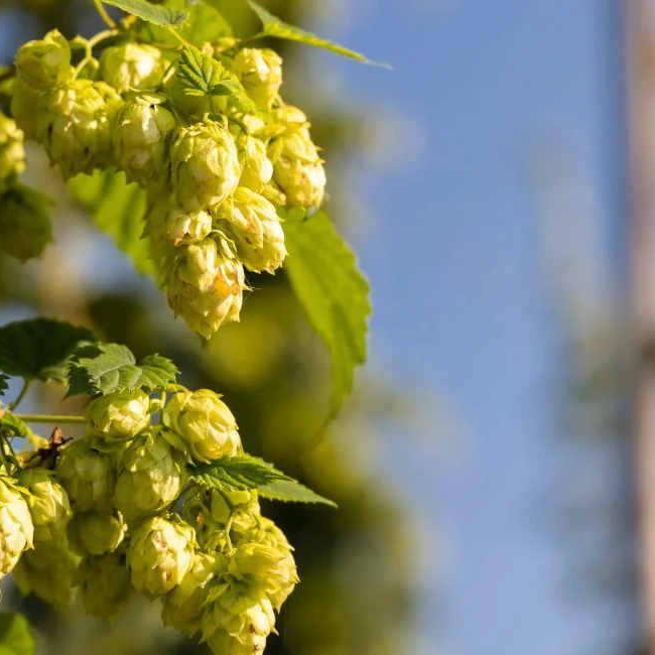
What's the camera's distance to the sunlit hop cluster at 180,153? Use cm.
63.7

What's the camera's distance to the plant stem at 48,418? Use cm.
68.3

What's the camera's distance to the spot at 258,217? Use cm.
65.5

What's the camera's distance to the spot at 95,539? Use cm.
66.3

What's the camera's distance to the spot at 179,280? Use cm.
63.9

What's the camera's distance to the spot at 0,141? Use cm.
76.7

